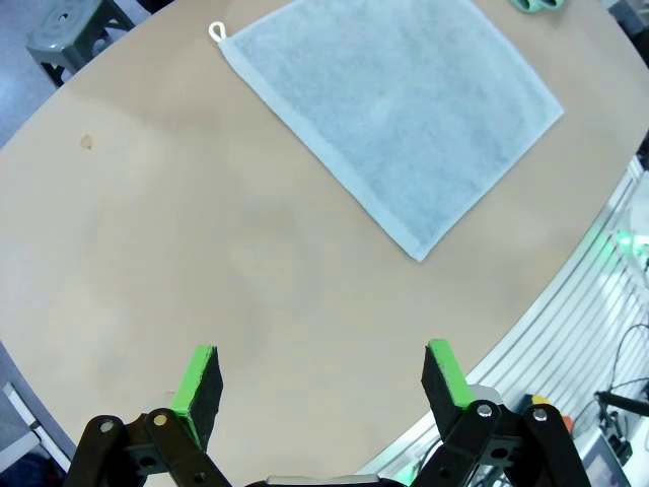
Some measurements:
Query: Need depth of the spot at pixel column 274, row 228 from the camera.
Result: 38 cm
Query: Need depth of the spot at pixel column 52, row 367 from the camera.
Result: 33 cm
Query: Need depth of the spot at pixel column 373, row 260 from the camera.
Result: 39 cm
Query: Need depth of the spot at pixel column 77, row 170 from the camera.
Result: 35 cm
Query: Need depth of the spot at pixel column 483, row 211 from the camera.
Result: 41 cm
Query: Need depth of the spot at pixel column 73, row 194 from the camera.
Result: 35 cm
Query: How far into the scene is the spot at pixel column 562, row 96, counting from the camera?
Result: 44 cm
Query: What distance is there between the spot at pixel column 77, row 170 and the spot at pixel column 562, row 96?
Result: 67 cm
